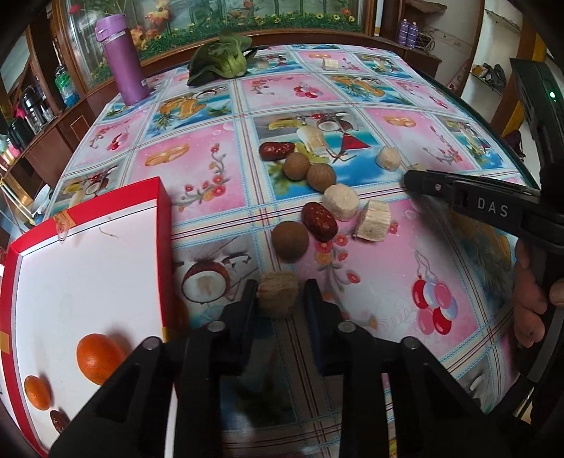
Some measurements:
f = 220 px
Straight-line distance, the surface at (384, 347) to the surface at (204, 369) in centimetres?
6.6 centimeters
Can you tell me which is farther away, the surface at (118, 163) or the surface at (408, 73)?
the surface at (408, 73)
Please report how much more distance separates the camera from the surface at (382, 184) than from the surface at (384, 347). I need it in centimetres.
10.2 centimeters
Can you measure the surface at (349, 225) to the surface at (118, 163) in centimetres?
27.2 centimeters
